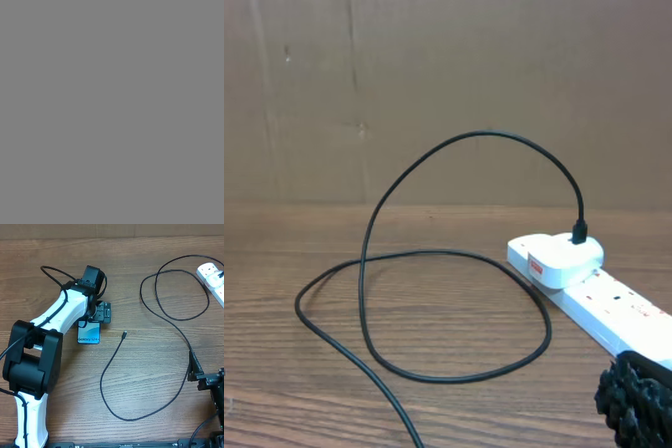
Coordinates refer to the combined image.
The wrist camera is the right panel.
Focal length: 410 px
Query: Need to know: does aligning with the socket at 607,299 require a leftward move of the jaws? (Y/N)
Result: N
